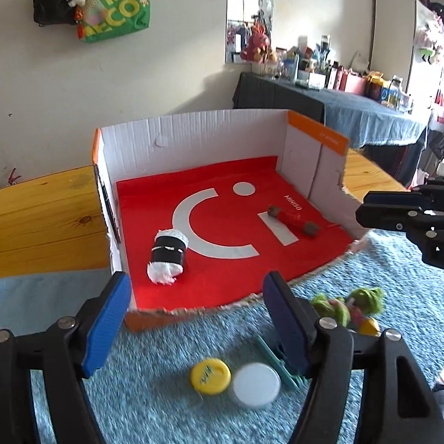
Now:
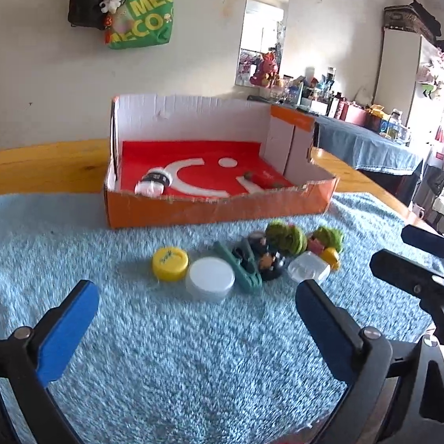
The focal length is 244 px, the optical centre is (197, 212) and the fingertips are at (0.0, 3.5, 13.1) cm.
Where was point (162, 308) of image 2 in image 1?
[211, 426]
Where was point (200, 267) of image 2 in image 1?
[243, 378]
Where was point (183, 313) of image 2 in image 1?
[233, 426]
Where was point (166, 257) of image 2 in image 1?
[206, 375]
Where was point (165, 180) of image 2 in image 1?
[180, 248]
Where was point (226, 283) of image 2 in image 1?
[272, 391]
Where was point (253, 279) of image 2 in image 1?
[298, 379]
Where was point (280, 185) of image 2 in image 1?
[312, 227]
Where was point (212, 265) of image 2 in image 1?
[255, 373]
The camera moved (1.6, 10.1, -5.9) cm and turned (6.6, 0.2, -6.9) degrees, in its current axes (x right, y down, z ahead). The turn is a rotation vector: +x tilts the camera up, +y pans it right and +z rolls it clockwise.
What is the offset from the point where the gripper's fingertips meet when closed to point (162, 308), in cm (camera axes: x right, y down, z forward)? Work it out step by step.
Same point in image 1: (211, 426)
Lens distortion: too large to triangulate
Estimated depth ≈ 16.9 cm
Right of the camera ≈ -2.6 cm
Down from the camera ≈ 7.1 cm
From the fingertips = (right, down, depth) - fingertips = (-2.6, 7.1, 16.9) - (0.0, 3.5, 13.1) = (-2.6, 3.6, 3.8) cm
Between the fingers? no
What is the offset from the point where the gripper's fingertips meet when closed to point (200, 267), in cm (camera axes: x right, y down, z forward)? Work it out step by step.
Same point in image 1: (243, 378)
Lens distortion: too large to triangulate
Estimated depth ≈ 19.5 cm
Right of the camera = (x - centre x) × depth / focal length = (200 - 197) × 19.5 / 244 = 0.2 cm
Down from the camera = (y - centre y) × depth / focal length = (267 - 212) × 19.5 / 244 = 4.4 cm
From the fingertips = (right, down, depth) - fingertips = (0.2, 4.4, 19.5) - (0.0, 3.5, 13.1) = (0.2, 0.9, 6.4) cm
Between the fingers? no
